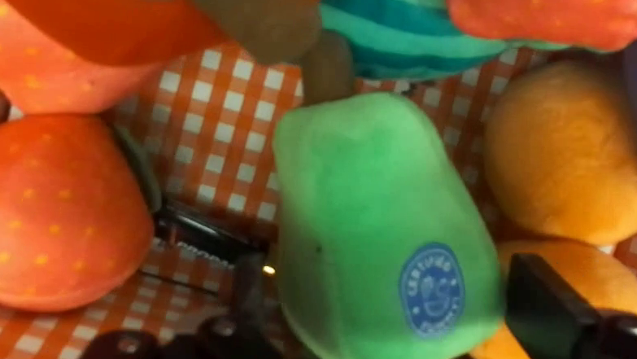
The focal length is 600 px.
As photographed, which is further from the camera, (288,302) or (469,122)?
(469,122)

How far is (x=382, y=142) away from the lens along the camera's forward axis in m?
0.150

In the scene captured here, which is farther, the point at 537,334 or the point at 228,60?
the point at 228,60

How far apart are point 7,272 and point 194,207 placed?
0.221 feet

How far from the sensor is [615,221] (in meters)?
0.176

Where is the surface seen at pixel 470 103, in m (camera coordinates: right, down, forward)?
(0.052, -0.026, 0.211)

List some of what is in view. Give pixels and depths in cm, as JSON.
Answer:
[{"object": "pear", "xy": [373, 198], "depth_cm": 14.8}]

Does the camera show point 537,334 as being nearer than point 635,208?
Yes

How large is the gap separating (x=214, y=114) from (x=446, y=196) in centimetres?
7.9

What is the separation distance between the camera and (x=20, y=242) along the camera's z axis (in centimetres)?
13.7

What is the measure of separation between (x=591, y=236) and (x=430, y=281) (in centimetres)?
5.9

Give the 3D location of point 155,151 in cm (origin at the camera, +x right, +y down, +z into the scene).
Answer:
(-5.3, -0.9, 19.0)

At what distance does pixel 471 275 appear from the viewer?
0.512 feet

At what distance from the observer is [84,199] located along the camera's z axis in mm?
145

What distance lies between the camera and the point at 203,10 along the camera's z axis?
0.316 ft

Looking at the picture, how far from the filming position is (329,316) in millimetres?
151

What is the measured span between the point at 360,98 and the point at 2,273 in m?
0.098

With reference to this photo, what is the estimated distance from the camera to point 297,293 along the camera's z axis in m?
0.158
